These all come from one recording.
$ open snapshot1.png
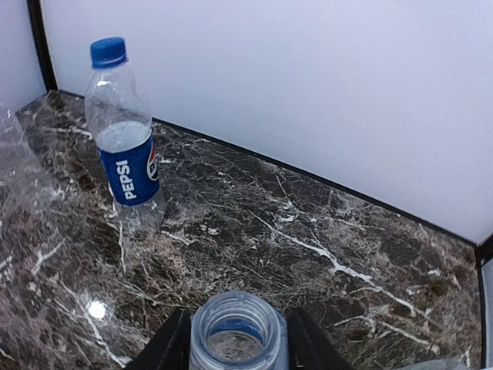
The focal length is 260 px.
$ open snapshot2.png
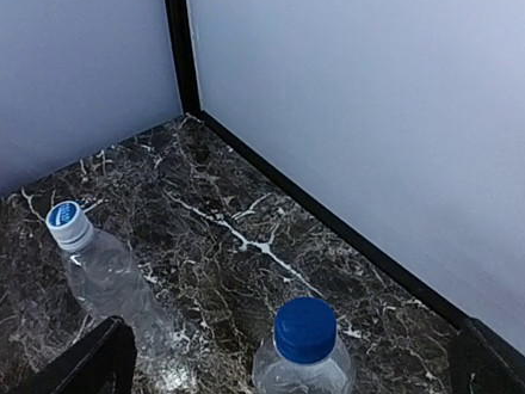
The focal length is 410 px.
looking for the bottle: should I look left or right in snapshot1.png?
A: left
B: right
A: left

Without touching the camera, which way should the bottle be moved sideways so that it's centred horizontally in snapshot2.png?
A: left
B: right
B: right

